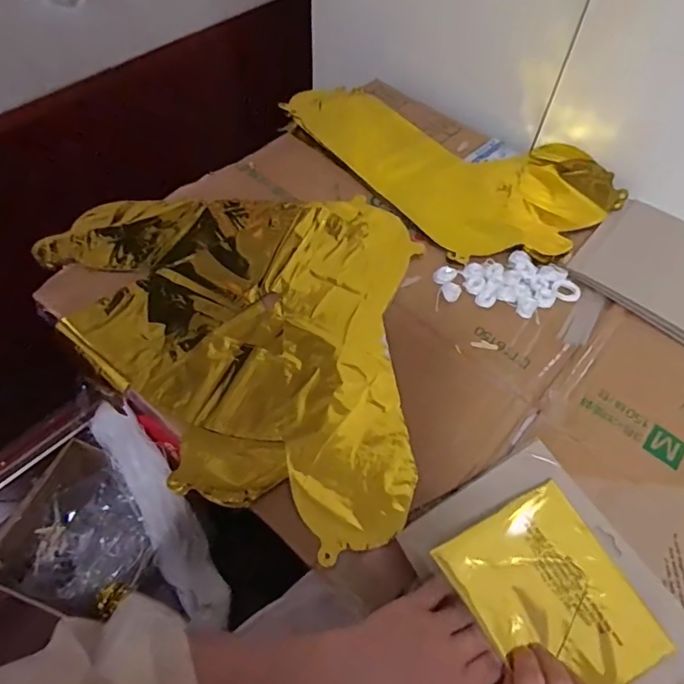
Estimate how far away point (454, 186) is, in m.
0.682
